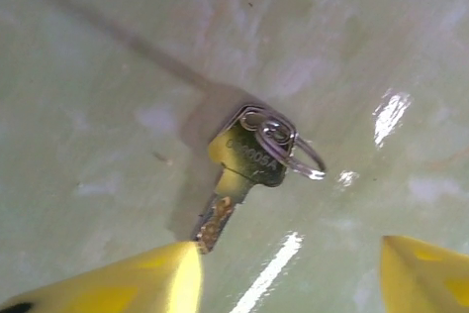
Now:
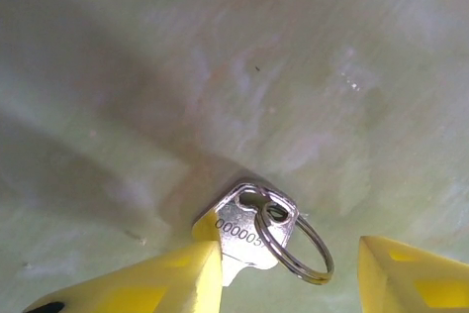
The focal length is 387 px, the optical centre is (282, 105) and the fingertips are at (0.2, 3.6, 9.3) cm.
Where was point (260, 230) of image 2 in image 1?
[265, 148]
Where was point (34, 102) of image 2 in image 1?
[81, 43]
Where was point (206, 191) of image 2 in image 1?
[217, 115]
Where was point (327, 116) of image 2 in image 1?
[314, 44]
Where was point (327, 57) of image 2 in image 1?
out of view
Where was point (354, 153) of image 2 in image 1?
[343, 77]
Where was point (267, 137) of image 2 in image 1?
[264, 64]
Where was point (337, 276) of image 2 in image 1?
[343, 201]
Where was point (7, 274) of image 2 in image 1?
[65, 192]
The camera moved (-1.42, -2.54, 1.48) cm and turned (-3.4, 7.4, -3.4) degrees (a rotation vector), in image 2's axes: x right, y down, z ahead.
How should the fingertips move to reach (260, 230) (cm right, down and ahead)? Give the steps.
Match in image 1: (265, 148)
Lens distortion: small
Corrected for the turn = (265, 148) rotated by (3.4, -7.4, 3.4) degrees = (213, 123)
Disparity in y = 123 - 230 = -107 px
Pixels from centre = 123 - 105 = 18 px
Depth = (focal length * move down - pixels from centre * move ahead) / disparity = (387 * (-2.54) - 18 * 1.48) / (-107) = (-982.98 - 26.64) / (-107) = -1009.62 / (-107) = 9.4 cm
Right of the camera = (x - centre x) * depth / focal length = (260 - 282) * 9.4 / 387 = -0.5 cm
Down from the camera = (y - centre y) * depth / focal length = (230 - 105) * 9.4 / 387 = 3.0 cm
From the fingertips = (right, down, depth) - fingertips = (-0.5, 3.0, 9.4) - (0.2, 3.6, 9.3) = (-0.7, -0.6, 0.1) cm
If I closed now, would that point be between the fingertips? yes
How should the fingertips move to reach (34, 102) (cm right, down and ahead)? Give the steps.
Match in image 1: (81, 43)
Lens distortion: small
Corrected for the turn = (81, 43) rotated by (3.4, -7.4, 3.4) degrees = (15, -1)
Disparity in y = -1 - 102 = -103 px
Pixels from centre = -1 - 105 = -106 px
Depth = (focal length * move down - pixels from centre * move ahead) / disparity = (387 * (-2.54) - (-106) * 1.48) / (-103) = (-982.98 - (-156.88)) / (-103) = -826.1 / (-103) = 8.0 cm
Right of the camera = (x - centre x) * depth / focal length = (34 - 282) * 8.0 / 387 = -5.1 cm
Down from the camera = (y - centre y) * depth / focal length = (102 - 105) * 8.0 / 387 = -0.1 cm
From the fingertips = (right, down, depth) - fingertips = (-5.1, -0.1, 8.0) - (0.2, 3.6, 9.3) = (-5.3, -3.7, -1.3) cm
If I closed now, would that point be between the fingertips? no
